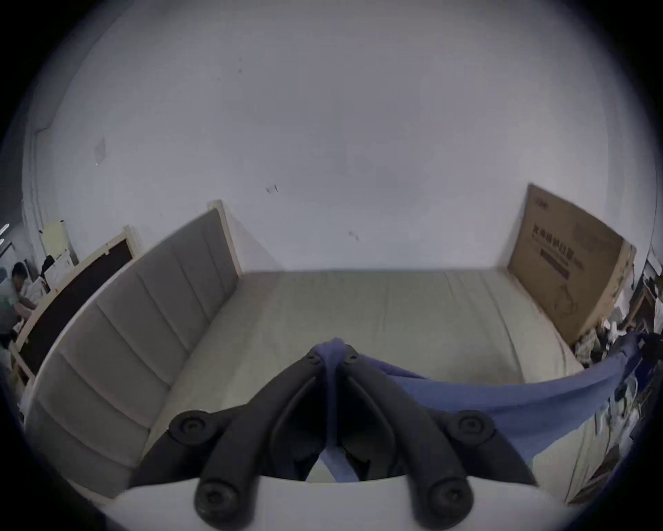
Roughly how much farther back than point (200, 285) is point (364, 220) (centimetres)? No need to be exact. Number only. 15
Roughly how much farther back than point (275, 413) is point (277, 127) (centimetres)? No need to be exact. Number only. 55
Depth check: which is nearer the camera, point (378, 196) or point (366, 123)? point (366, 123)
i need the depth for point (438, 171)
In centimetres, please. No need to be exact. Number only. 66
